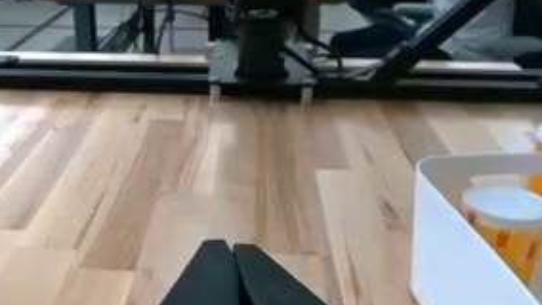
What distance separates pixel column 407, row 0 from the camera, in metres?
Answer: I'd estimate 2.651 m.
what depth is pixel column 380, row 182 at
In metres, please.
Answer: Depth: 0.558 m.
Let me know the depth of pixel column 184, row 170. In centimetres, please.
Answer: I'd estimate 55.5 cm.
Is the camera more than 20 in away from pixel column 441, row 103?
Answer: yes
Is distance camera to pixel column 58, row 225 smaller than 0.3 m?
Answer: no
